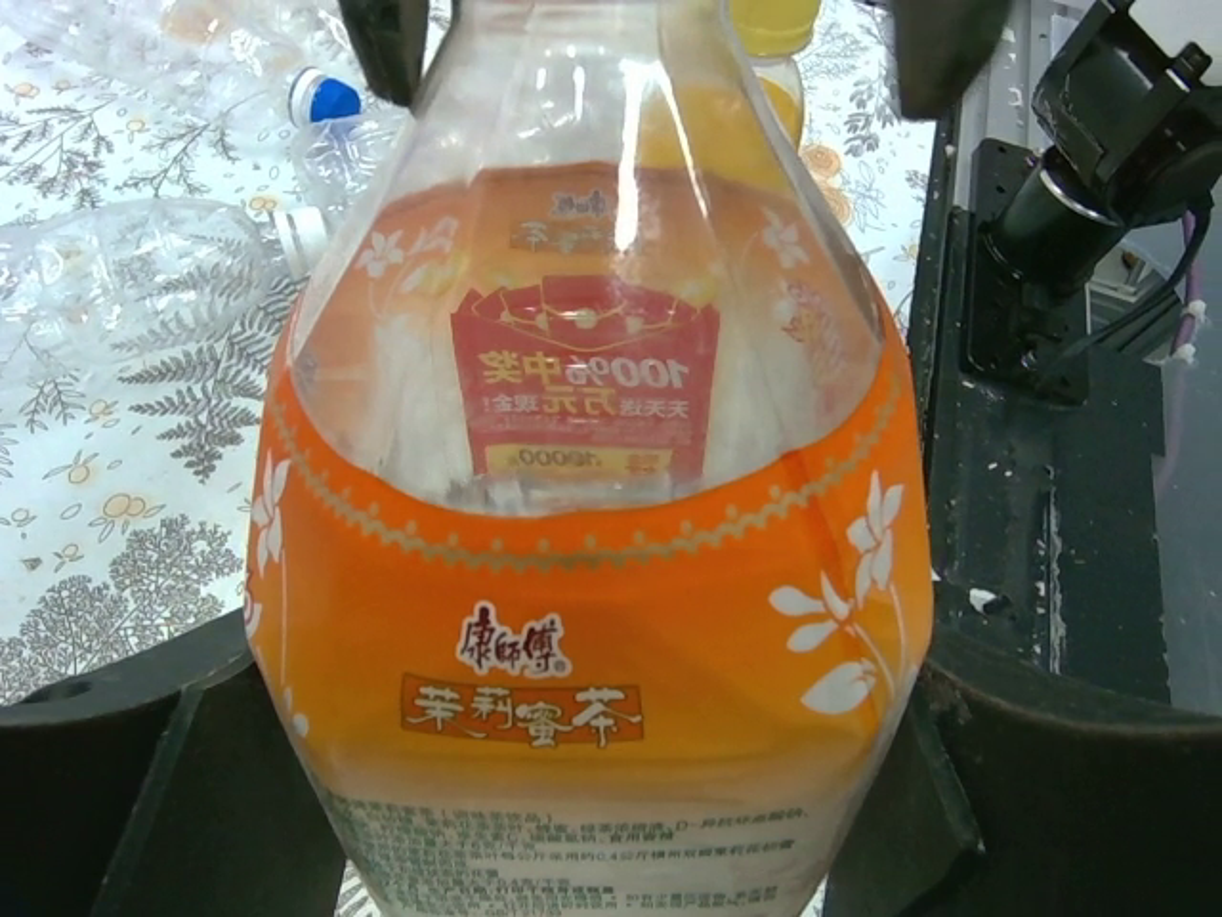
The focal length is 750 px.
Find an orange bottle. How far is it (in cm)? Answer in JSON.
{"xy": [587, 602], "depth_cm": 6.1}
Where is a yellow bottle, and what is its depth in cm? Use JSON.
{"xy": [774, 29], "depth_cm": 17.7}
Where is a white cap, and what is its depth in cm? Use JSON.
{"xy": [302, 234], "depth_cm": 34.1}
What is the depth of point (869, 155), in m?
0.48
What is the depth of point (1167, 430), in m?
0.41
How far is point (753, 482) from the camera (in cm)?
6.4
